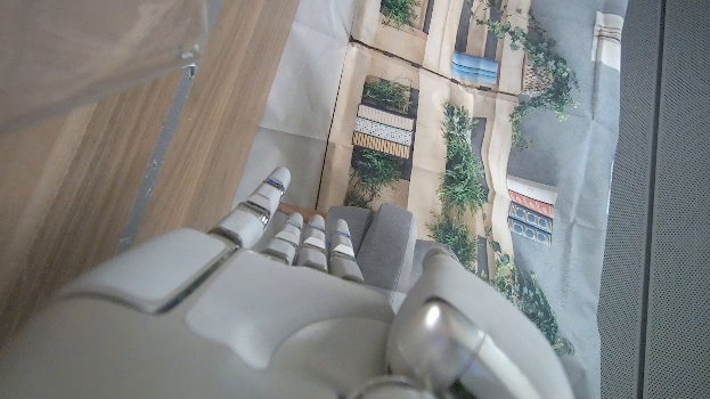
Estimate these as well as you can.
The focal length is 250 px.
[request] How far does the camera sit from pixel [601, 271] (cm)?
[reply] Approx. 62.7 cm.
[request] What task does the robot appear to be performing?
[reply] Grasping a grey object
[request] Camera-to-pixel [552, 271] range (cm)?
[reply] Approx. 60.0 cm.
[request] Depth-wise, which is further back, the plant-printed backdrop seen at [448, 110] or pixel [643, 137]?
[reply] Pixel [643, 137].
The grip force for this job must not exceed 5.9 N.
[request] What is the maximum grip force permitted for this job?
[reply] 5.9 N
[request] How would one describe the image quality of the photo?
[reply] Slightly soft and hazy
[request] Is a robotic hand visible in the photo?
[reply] Yes, it is.
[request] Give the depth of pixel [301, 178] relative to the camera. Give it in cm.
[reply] Approx. 51.4 cm.
